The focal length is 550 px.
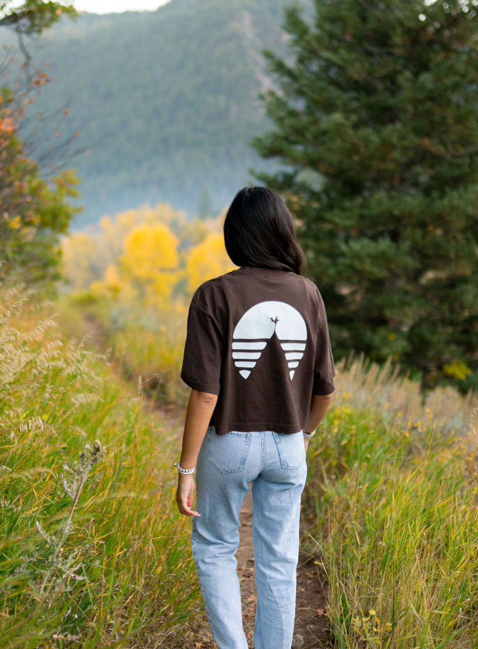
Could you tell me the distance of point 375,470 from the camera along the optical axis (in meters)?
3.58

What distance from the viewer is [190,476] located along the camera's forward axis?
207cm

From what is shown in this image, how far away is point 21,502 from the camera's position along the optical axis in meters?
1.95

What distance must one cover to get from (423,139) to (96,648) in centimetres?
872

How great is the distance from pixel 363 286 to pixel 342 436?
5484 mm

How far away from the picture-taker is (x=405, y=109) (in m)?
8.71

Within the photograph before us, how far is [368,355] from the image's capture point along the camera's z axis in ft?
30.5

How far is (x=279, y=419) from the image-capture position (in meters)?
2.07

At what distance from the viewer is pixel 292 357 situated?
2111 mm

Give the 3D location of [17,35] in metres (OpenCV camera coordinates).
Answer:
(-2.20, -2.87, 5.47)

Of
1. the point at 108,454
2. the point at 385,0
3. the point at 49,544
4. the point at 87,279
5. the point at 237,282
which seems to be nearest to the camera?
the point at 49,544

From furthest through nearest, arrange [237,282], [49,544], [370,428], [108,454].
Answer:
[370,428]
[108,454]
[237,282]
[49,544]

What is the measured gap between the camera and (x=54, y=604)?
1680 mm

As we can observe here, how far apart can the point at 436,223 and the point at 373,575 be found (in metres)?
7.37

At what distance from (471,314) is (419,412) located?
14.7ft

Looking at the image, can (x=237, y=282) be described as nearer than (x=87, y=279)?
Yes

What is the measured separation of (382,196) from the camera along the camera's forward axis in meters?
8.71

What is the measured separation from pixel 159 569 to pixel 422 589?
3.57 feet

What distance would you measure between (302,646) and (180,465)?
1361mm

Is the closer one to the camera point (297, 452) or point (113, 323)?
point (297, 452)

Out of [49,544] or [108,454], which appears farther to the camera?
[108,454]

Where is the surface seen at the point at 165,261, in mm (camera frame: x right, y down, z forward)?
(-6709, -5740, 50087)

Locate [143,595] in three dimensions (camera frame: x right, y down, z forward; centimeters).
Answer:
(-39, 111, 223)
